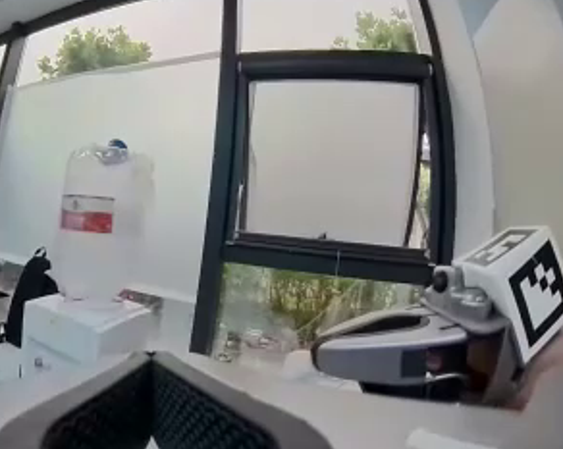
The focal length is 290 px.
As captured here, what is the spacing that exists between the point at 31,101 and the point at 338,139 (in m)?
1.932

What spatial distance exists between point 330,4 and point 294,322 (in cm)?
156.2

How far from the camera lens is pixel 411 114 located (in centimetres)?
138.1

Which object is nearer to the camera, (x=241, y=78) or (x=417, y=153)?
(x=241, y=78)

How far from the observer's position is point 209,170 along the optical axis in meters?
1.321

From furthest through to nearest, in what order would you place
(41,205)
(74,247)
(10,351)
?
(41,205)
(10,351)
(74,247)

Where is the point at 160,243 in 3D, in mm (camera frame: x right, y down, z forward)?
(-562, 98, 1306)

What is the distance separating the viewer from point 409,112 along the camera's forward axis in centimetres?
137.9

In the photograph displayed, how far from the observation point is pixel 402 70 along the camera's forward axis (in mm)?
1265

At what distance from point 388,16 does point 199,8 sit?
3.282 ft

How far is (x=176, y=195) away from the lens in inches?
51.79

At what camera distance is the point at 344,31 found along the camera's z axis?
4.443 feet

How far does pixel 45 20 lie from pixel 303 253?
2365 mm

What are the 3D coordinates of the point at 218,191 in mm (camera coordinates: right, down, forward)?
(-253, -138, 1201)

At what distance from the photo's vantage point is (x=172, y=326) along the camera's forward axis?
1.289 metres

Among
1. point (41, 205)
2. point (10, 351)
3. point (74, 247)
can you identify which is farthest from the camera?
point (41, 205)

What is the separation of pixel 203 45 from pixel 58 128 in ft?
3.319

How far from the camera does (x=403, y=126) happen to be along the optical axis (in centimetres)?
137.8

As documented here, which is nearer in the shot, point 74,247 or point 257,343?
point 74,247

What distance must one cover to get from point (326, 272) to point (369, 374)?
103.1 centimetres

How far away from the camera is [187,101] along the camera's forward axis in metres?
1.339

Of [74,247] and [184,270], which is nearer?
[74,247]

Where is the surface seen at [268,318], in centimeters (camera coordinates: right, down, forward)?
(-4.1, 42.7, 133.3)
